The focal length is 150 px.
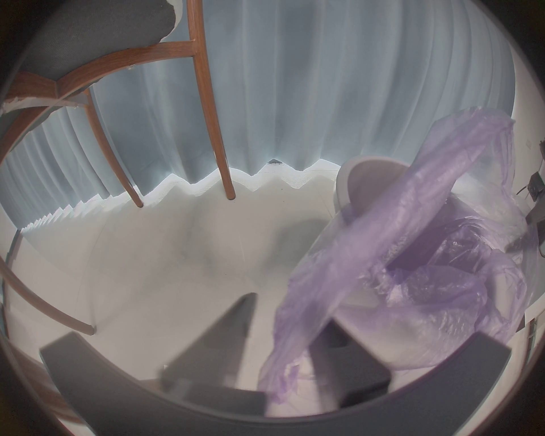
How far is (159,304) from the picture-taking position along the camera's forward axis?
0.240 m

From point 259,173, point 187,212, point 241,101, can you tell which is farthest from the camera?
point 259,173

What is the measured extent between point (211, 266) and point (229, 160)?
0.365m

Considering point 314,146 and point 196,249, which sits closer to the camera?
point 196,249

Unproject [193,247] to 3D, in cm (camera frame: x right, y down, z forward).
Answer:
(-19.7, 7.2, 33.9)

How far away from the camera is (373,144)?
0.518 m

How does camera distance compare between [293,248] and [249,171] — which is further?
[249,171]

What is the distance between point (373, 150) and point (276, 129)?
1.459ft

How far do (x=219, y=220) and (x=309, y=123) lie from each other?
37.8 cm

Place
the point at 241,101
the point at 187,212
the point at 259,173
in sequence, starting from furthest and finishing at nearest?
the point at 259,173
the point at 187,212
the point at 241,101

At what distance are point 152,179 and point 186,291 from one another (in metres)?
0.415

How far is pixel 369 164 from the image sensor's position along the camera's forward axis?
0.160 m

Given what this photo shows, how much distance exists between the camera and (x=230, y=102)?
0.329 m

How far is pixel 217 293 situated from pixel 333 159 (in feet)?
1.944

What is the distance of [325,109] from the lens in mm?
382

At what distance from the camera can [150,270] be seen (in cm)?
28.8

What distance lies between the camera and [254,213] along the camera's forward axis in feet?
1.355

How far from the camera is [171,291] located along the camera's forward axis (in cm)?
26.3

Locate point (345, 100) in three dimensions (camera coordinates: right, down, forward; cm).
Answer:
(24.3, -38.8, 36.9)

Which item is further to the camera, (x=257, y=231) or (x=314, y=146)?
(x=314, y=146)

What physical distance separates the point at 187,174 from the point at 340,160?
1.844ft

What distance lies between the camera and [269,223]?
0.391 metres

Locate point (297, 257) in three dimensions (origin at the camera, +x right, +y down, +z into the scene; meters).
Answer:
(0.058, 0.090, 0.329)
